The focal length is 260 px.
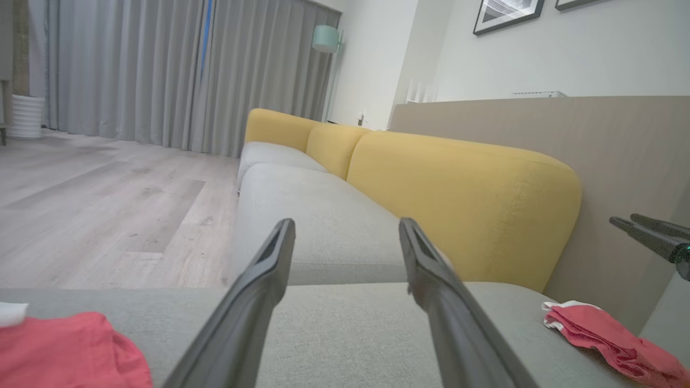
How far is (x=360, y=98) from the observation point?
2.39 metres

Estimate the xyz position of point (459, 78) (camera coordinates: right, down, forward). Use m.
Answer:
(0.727, -0.815, 1.664)

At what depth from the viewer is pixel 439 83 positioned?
183.0 centimetres

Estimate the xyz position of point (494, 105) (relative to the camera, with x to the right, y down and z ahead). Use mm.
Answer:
(634, -431, 1109)

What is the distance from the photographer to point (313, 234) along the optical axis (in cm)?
63.1

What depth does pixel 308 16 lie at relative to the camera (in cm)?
312.9

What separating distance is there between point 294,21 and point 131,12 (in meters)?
1.68

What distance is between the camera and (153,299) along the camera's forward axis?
30.7 centimetres

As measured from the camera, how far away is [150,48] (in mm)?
2698

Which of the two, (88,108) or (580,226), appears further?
(88,108)

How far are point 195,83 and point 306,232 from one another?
3.17 metres

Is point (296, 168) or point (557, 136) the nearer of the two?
point (557, 136)

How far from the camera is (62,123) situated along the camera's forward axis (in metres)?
2.58

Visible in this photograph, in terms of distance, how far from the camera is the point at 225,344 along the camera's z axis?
61 millimetres

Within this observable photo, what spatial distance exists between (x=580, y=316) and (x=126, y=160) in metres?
2.86

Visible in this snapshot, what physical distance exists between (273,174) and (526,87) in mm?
1277

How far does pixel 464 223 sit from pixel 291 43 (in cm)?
327.6

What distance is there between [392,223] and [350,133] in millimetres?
1032

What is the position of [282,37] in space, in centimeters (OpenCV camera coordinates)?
(-75.0, -201.3, 310.2)

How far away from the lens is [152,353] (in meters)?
0.23

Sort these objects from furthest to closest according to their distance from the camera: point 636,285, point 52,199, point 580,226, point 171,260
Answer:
point 52,199 → point 171,260 → point 580,226 → point 636,285

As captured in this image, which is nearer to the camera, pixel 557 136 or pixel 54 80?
pixel 557 136

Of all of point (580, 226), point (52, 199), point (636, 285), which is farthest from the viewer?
point (52, 199)
